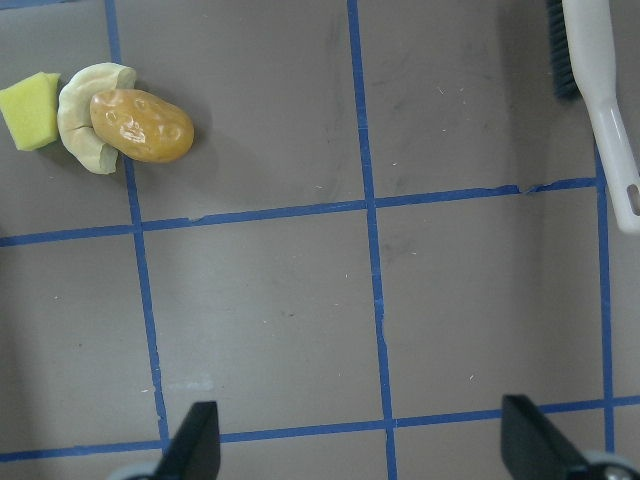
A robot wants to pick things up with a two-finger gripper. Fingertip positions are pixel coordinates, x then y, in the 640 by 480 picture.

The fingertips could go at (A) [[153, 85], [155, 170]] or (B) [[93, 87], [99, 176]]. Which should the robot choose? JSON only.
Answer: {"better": "A", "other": "slips"}

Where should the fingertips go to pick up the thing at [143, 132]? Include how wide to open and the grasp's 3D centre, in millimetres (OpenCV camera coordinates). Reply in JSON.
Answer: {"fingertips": [[146, 172], [148, 82]], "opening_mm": 86, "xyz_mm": [-170, -111, 452]}

